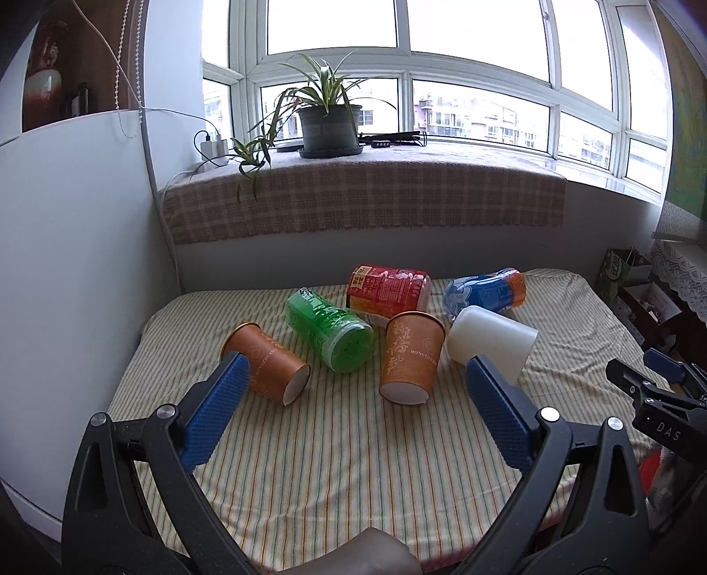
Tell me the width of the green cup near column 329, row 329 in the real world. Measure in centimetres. 5.7cm
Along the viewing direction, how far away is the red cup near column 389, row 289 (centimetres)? 31.9cm
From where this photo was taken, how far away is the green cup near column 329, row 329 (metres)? 0.282m
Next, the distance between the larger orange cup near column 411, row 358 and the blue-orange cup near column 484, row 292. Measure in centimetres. 15.5cm
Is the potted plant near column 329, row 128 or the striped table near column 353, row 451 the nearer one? the striped table
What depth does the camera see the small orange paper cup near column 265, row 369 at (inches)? 9.7in
